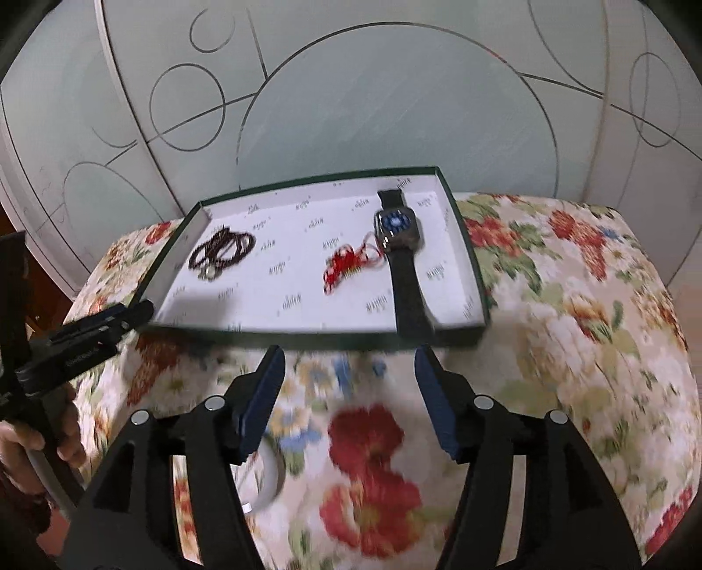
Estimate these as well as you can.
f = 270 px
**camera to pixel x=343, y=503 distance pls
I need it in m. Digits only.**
0.121

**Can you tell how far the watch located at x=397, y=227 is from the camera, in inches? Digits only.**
9.3

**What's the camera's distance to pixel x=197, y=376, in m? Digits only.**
0.192

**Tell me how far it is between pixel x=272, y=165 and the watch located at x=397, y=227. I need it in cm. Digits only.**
22.6

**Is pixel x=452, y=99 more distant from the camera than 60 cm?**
No

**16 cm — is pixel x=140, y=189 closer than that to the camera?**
No

